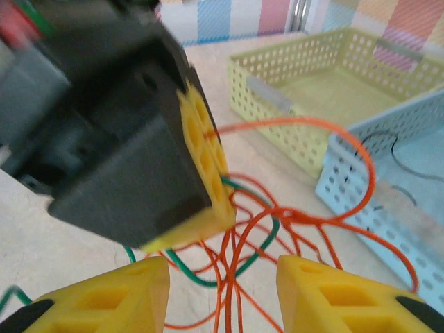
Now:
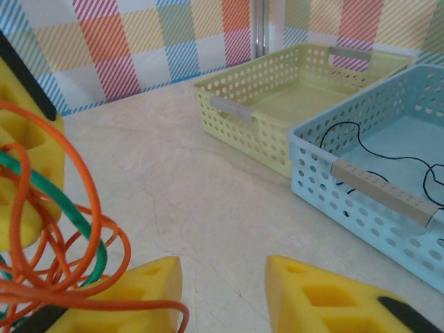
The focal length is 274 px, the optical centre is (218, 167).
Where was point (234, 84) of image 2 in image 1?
[270, 63]
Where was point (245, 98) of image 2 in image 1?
[277, 79]
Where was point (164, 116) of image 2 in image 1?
hidden
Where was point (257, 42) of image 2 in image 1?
[295, 13]
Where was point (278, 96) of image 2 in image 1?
[311, 82]
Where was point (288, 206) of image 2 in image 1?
[309, 208]
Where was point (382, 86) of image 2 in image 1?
[432, 98]
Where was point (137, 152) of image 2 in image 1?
hidden
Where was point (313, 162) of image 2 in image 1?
[349, 173]
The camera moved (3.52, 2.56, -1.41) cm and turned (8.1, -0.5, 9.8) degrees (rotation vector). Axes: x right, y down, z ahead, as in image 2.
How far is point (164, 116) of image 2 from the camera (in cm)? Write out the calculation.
In image 1: hidden, so can't triangulate
Depth by eye ≈ 53.0 cm
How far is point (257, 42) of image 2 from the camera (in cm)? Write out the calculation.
In image 1: (295, 13)
Lens distortion: small
With the camera's turn undone = (295, 13) rotated by (-8.1, 0.5, -9.8) degrees = (270, 50)
Disparity in x = 270 - 257 = 13 px
Pixels from centre = 270 - 218 = 52 px
Depth = (focal length × move right - pixels from centre × move ahead) / disparity = (274 × 3.52 - 52 × (-1.41)) / 13 = (964.48 - (-73.32)) / 13 = 1037.8 / 13 = 79.8 cm
